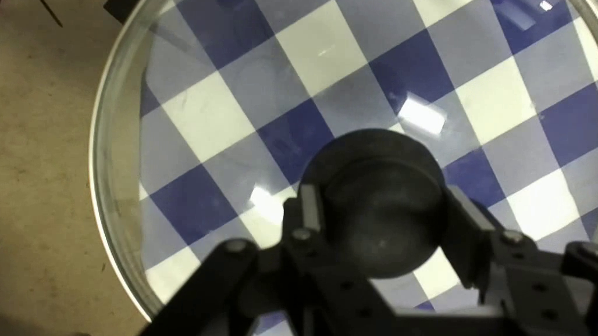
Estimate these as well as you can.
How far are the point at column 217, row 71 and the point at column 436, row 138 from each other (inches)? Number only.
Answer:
5.7
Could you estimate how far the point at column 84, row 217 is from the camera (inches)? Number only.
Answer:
42.7
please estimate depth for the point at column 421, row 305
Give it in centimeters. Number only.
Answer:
32.0
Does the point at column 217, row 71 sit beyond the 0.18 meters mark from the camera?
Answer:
yes
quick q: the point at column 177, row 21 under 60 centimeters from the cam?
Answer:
yes
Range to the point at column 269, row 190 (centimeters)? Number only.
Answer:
28.1
